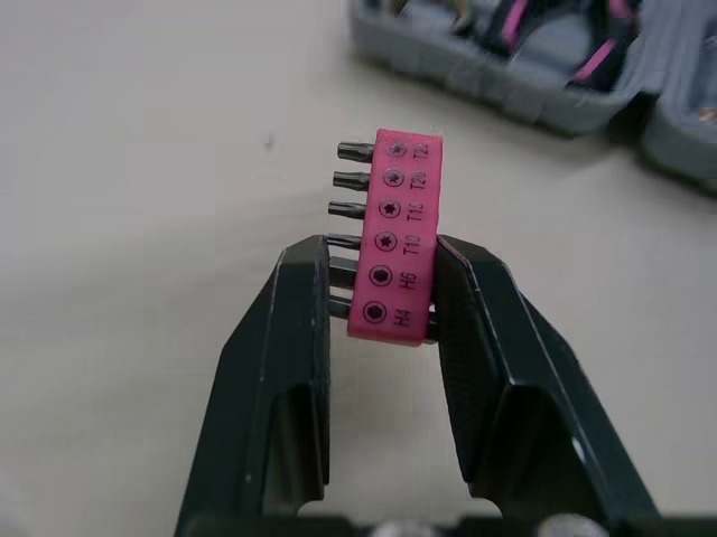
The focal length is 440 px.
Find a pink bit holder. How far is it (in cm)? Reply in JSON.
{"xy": [393, 231], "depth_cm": 9.6}
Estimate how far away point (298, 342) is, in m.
0.06
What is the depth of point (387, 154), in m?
0.10
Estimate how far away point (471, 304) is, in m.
0.07
